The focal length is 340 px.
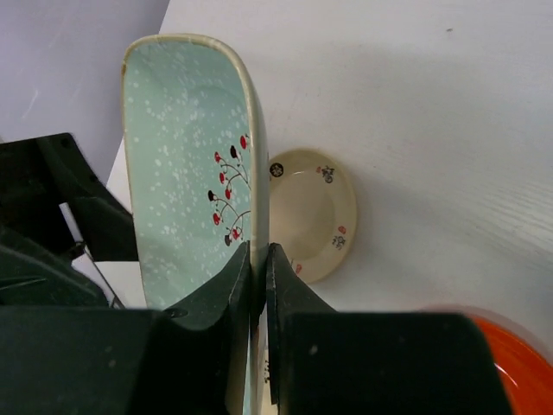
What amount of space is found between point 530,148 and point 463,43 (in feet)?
0.363

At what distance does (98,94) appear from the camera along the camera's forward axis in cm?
62.0

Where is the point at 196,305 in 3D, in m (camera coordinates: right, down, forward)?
(-0.019, 0.022, 0.080)

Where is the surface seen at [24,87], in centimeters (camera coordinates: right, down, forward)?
(-40.7, -20.2, 54.0)

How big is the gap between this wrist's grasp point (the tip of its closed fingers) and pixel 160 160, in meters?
0.084

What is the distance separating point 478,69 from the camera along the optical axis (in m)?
0.286

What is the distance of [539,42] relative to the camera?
0.263 meters

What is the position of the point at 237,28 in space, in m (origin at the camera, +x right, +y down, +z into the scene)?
(-0.056, -0.262, 0.477)

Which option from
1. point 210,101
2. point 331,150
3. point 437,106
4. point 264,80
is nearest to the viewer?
point 210,101

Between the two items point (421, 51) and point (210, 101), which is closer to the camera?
point (210, 101)

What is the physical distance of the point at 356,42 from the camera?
36.0cm

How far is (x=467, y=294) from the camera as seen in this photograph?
0.275m

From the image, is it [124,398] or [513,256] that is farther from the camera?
[513,256]

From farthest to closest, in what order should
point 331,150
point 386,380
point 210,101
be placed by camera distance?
point 331,150 → point 210,101 → point 386,380

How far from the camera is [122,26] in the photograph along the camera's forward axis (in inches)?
23.36

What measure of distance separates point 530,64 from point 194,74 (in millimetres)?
268

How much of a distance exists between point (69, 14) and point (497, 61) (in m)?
0.607

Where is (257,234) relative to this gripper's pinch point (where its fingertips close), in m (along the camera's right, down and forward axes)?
(0.000, -0.009, -0.035)

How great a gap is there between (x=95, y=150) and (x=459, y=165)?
2.102 feet

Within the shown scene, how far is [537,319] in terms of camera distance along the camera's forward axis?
0.809ft

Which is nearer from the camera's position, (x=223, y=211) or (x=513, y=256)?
(x=223, y=211)

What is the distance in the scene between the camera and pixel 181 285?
0.200 meters

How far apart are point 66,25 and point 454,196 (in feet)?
2.041

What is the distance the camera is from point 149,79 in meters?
0.170

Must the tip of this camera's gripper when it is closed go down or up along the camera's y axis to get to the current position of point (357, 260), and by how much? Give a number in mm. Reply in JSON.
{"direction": "down", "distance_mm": 31}

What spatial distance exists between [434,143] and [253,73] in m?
0.258

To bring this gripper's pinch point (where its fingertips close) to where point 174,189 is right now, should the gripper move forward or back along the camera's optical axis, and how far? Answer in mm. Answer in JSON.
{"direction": "forward", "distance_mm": 40}
